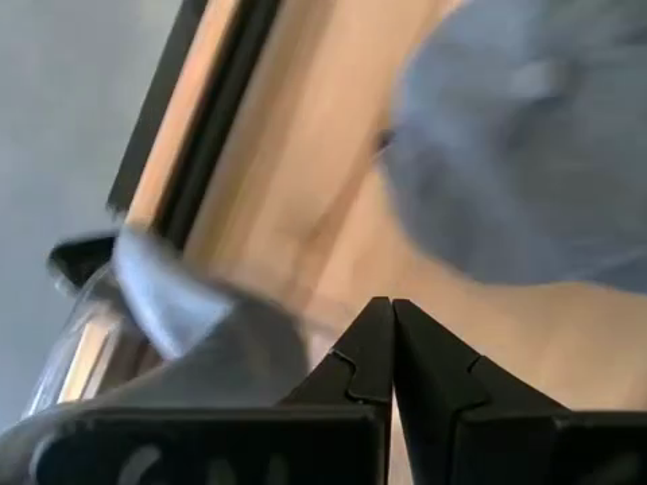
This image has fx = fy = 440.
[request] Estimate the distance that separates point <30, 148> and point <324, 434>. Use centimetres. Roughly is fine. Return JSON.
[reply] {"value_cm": 152}
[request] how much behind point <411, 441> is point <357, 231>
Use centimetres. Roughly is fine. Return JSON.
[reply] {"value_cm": 21}
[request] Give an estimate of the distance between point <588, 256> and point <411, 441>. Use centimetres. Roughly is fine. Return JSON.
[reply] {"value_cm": 16}
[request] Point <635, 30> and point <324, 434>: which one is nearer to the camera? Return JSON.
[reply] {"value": "point <324, 434>"}
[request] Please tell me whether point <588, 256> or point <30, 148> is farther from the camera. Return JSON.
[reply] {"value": "point <30, 148>"}
